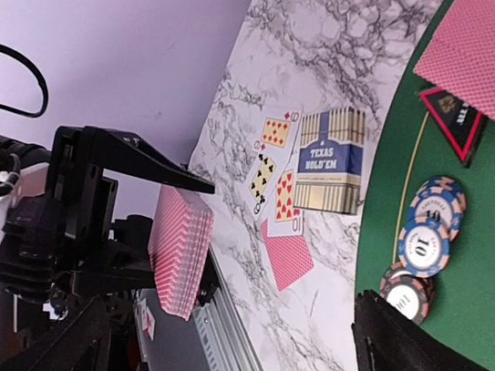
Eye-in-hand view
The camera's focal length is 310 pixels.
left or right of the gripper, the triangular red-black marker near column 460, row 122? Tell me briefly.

My answer: right.

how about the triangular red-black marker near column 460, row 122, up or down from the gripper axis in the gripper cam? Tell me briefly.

Up, in its own frame.

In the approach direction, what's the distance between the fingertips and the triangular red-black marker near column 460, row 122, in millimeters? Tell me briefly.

The triangular red-black marker near column 460, row 122: 94 mm.

